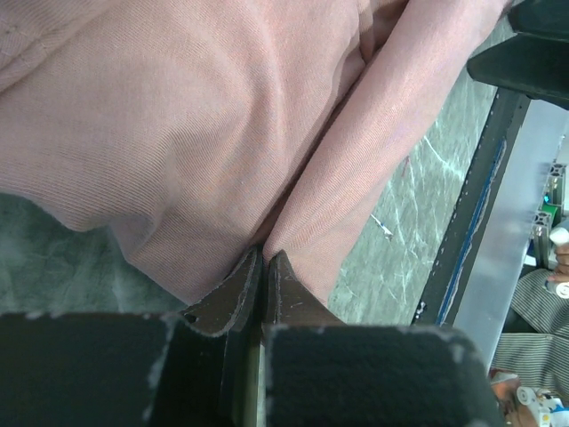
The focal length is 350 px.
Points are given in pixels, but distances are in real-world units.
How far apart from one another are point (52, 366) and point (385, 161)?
147mm

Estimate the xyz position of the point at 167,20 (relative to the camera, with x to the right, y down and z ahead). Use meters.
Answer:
(-0.035, -0.059, 0.105)

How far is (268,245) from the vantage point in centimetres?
13.9

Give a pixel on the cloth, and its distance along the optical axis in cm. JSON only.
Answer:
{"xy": [178, 133], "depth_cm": 10.9}

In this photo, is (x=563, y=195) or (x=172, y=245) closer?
(x=172, y=245)

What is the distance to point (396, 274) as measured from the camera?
282 millimetres

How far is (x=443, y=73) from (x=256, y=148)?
94 millimetres

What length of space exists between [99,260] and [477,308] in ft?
1.776

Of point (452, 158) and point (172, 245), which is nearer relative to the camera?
point (172, 245)

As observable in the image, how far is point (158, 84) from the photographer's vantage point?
4.14 inches

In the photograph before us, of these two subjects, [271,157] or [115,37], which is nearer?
[115,37]

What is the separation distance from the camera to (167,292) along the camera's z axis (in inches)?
5.19

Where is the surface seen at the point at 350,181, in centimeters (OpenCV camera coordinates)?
(2.8, -1.5, 14.7)

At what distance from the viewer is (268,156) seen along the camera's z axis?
14.1cm

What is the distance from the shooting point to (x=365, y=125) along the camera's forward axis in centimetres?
14.3

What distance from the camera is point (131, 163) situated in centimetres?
9.6

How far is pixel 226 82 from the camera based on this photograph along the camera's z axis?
12.2cm

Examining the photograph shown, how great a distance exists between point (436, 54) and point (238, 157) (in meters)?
0.097
